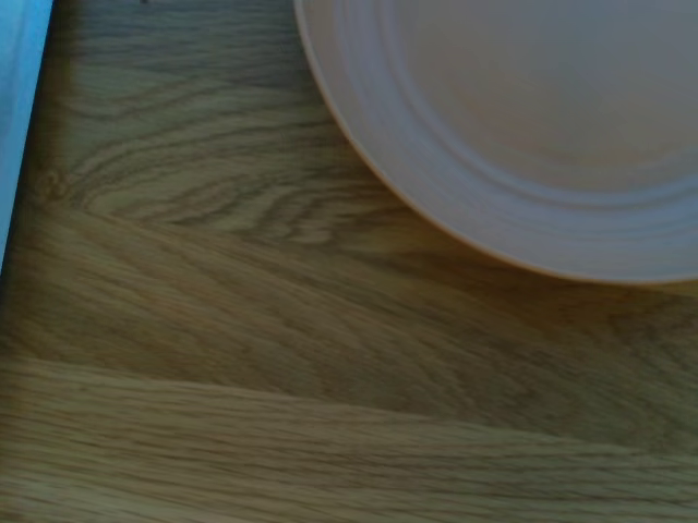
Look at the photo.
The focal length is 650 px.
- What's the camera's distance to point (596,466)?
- 21.1 centimetres
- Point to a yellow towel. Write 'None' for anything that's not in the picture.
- None
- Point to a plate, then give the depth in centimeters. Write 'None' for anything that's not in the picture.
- (524,121), 21.5 centimetres
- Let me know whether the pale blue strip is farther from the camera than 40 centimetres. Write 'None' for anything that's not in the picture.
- no
